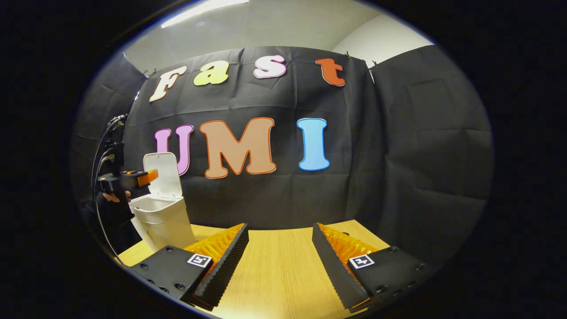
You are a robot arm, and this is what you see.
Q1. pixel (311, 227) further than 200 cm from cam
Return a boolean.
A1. false

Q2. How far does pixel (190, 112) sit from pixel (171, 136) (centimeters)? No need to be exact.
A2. approx. 19 cm

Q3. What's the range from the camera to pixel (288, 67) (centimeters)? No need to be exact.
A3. approx. 64 cm

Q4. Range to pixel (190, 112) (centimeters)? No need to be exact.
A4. approx. 63 cm

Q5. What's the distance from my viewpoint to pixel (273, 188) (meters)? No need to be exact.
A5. approx. 0.70 m

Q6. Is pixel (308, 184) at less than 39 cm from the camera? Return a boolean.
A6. false

